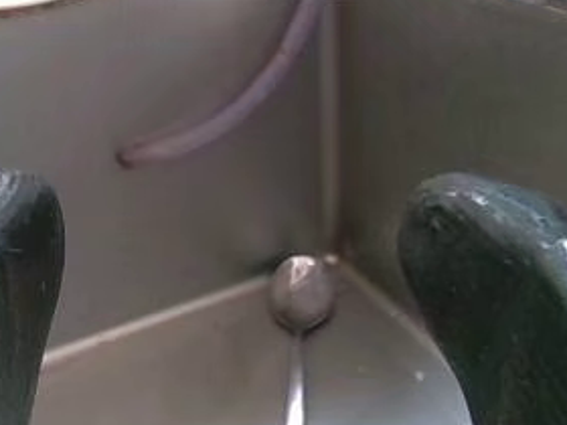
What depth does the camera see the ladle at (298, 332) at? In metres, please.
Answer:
0.502
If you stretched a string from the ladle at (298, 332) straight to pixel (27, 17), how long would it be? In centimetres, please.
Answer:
24.6
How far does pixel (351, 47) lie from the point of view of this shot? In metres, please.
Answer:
0.459
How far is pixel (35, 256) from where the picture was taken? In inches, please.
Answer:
3.4
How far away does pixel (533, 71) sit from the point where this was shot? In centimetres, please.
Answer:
35.1
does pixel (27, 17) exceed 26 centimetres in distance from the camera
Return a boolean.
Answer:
true
